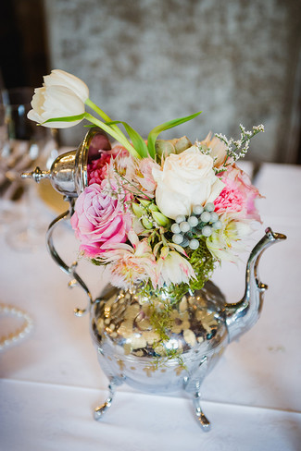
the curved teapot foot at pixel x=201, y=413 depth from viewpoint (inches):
23.4
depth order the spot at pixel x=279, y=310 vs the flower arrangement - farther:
spot at pixel x=279, y=310
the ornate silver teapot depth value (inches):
21.8
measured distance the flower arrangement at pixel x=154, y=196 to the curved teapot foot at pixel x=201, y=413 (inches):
9.1
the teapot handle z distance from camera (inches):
23.8
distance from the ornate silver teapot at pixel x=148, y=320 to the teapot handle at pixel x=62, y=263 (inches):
4.4
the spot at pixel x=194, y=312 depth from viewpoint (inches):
22.2
